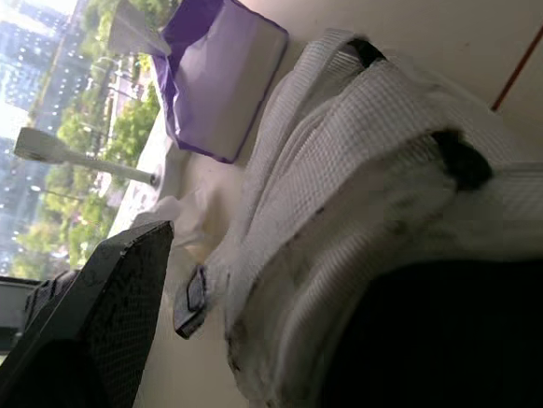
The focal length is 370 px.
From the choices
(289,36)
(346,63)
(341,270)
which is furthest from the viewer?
(289,36)

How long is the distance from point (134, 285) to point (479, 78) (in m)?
0.105

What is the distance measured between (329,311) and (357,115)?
0.035 metres

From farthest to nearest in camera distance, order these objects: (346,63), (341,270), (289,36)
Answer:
(289,36), (346,63), (341,270)

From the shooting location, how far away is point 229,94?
0.741 ft

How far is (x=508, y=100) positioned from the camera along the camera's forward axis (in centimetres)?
9.7

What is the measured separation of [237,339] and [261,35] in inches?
7.29

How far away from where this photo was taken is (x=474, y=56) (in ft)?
0.351

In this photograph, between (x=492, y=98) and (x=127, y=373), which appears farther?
(x=492, y=98)

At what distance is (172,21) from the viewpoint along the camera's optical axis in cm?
25.0

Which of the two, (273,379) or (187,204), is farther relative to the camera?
(187,204)

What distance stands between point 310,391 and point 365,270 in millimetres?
26

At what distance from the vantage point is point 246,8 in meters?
0.211

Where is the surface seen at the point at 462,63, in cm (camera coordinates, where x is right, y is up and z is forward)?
(5.6, 4.2, 10.9)

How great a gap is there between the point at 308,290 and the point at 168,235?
0.158 ft

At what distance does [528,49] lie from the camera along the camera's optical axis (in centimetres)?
9.6

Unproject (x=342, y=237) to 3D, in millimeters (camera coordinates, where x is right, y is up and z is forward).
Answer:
(12, -6, 62)

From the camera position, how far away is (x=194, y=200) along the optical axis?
0.838ft

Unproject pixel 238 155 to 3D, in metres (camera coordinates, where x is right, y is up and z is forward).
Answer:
(-0.022, 0.031, 0.237)

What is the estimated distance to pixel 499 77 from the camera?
100 millimetres

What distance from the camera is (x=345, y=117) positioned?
6.7 cm

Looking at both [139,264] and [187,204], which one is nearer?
[139,264]

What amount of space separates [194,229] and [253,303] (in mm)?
154
